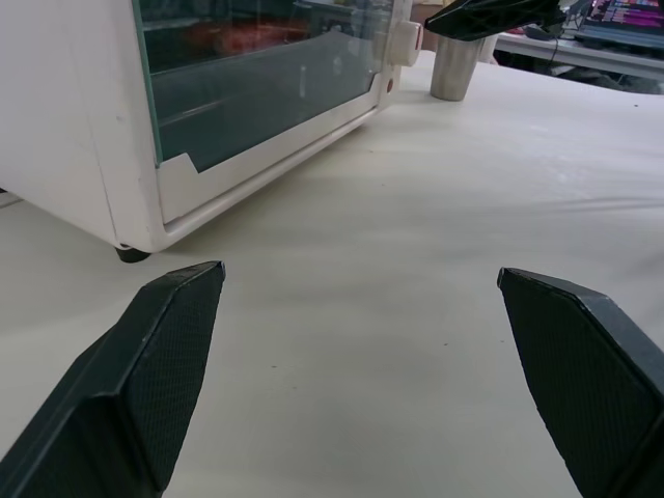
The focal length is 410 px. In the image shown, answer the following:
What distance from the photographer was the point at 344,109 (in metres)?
0.322

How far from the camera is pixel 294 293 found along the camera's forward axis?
20.6cm

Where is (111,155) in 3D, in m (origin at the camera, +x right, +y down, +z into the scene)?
(-0.087, -0.038, 0.161)

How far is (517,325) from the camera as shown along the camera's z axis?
0.095m

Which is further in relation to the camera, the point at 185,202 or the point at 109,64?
the point at 185,202

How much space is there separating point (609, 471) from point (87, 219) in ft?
0.689

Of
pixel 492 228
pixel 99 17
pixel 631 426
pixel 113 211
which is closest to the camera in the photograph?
pixel 631 426

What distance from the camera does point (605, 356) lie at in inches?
2.58

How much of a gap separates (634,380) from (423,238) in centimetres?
20.1

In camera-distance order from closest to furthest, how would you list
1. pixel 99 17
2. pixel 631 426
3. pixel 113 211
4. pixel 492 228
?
pixel 631 426
pixel 99 17
pixel 113 211
pixel 492 228

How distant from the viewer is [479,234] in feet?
0.888

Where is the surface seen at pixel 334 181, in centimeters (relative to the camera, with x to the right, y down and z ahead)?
(0.2, -5.3, 31.3)

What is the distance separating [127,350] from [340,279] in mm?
160

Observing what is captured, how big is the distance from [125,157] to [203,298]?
10.0 centimetres

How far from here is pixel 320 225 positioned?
0.259m

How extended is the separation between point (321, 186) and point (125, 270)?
5.85 inches

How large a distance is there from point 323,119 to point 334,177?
46 mm

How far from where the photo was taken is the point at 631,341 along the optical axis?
6.5 centimetres

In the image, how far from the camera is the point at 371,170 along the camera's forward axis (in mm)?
336

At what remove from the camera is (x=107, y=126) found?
0.502 feet

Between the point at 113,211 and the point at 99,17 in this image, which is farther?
the point at 113,211

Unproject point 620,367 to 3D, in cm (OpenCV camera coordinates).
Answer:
(4.5, 1.8, 6.2)
